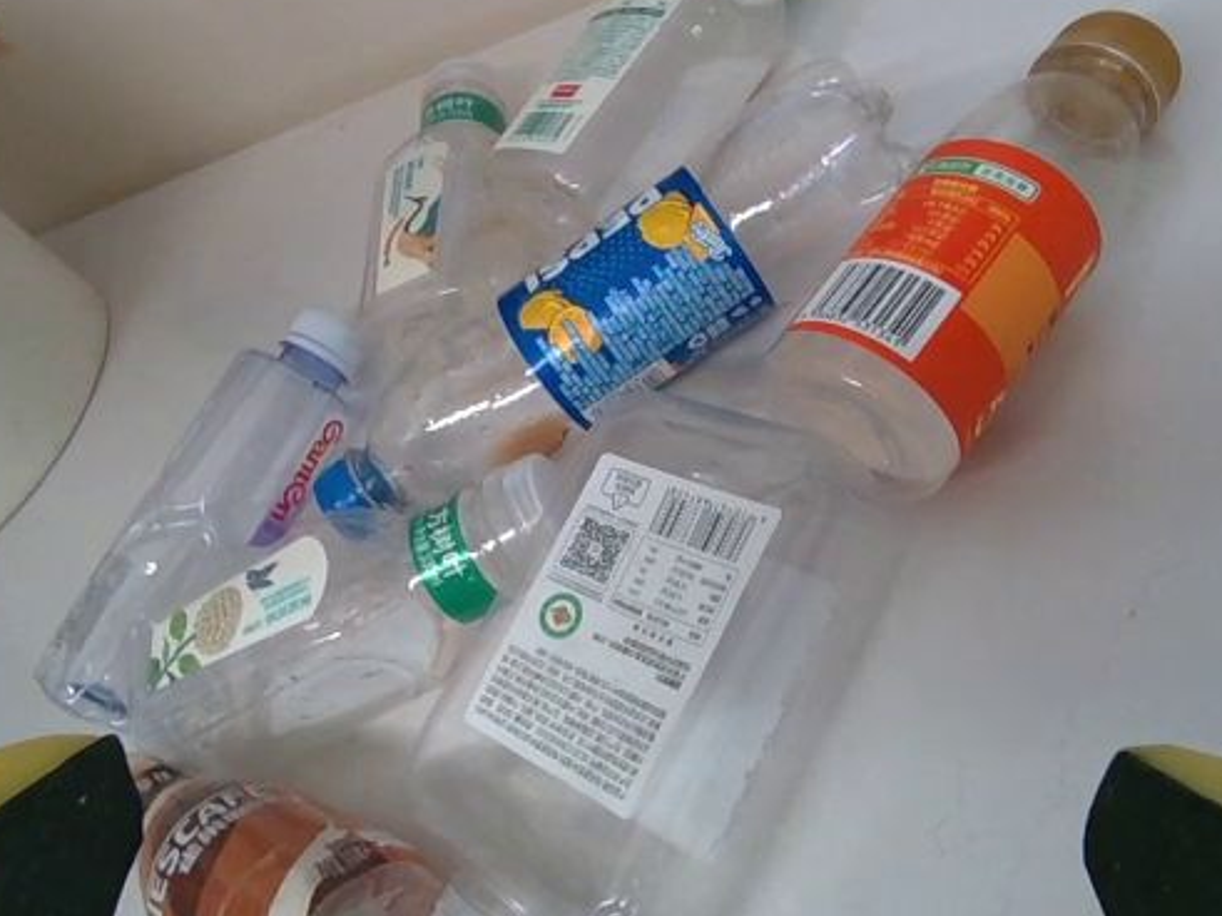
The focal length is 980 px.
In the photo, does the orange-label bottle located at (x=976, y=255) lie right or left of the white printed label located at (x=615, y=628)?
Right.
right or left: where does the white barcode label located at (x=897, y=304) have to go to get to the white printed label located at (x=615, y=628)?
Left.
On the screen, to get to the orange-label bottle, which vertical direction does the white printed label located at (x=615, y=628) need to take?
Up.
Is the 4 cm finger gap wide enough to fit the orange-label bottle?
No.
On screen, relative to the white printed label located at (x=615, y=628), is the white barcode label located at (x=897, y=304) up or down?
Up.
